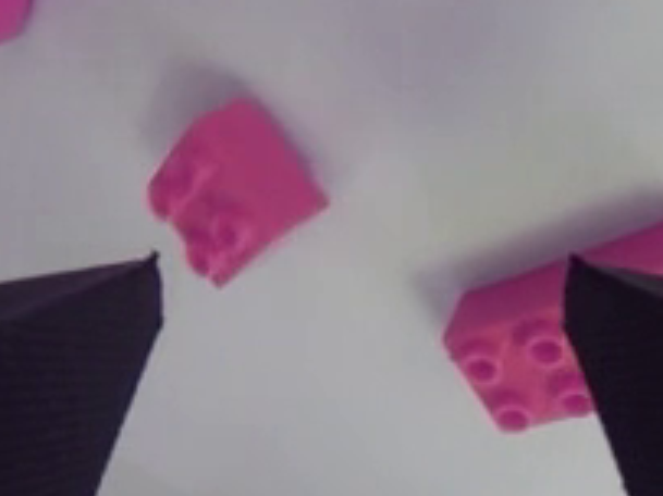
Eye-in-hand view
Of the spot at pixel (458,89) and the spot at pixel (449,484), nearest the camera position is the spot at pixel (458,89).
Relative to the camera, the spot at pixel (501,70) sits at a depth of 146 mm.
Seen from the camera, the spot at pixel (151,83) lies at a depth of 186 mm.
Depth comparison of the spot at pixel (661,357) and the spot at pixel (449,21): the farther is the spot at pixel (449,21).
